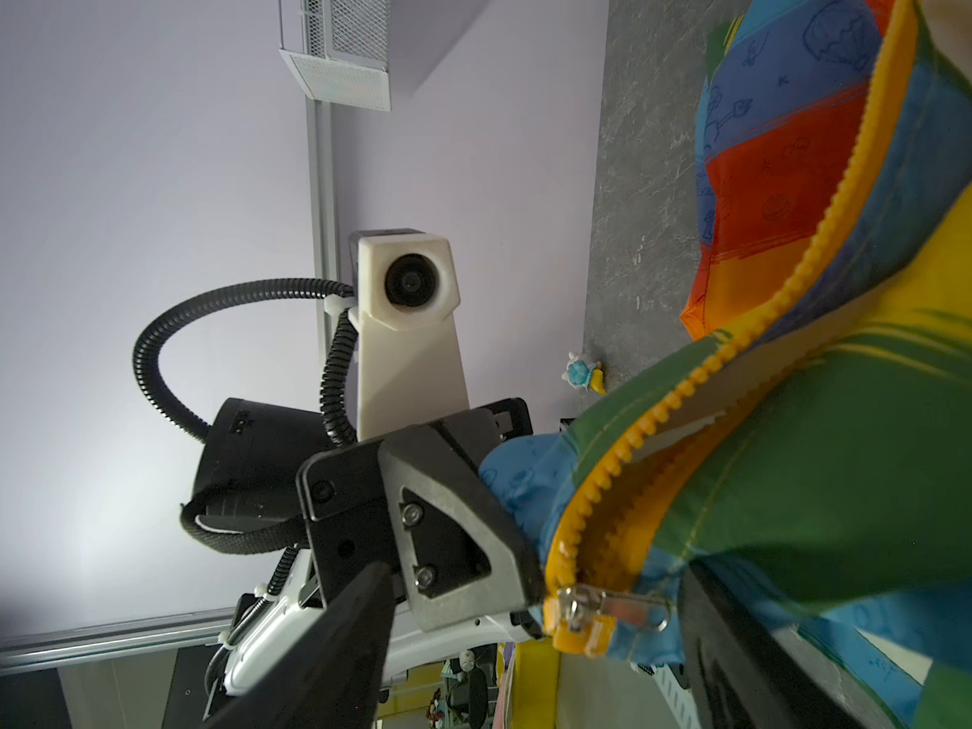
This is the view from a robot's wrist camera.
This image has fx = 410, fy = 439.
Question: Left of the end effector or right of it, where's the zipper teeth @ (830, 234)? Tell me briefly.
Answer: Right, as far as I can tell.

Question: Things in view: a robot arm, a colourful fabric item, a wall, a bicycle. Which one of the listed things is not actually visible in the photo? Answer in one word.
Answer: Bicycle

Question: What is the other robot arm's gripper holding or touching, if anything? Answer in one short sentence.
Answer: It is gripping the end of a colourful zippered fabric item.

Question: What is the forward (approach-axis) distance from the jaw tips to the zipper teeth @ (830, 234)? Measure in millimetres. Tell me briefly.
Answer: 19 mm or so.

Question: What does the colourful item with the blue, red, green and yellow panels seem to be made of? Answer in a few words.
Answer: Printed fabric

